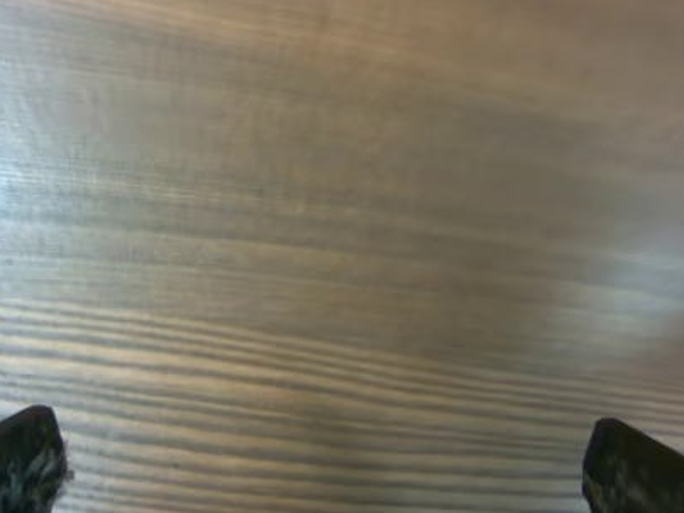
[INFO] camera depth of the point at 501,493: 0.259 metres
[INFO] the point at 676,55 z distance from camera: 0.275 metres
[INFO] lens-to-point at 16,381 distance: 0.215 metres
[INFO] the point at 153,466 camera depth: 0.227 metres
[INFO] real distance the point at 16,381 to the point at 422,105: 0.206 metres
[INFO] the point at 330,187 z distance from camera: 0.240 metres
[INFO] camera range to the point at 347,19: 0.241 metres
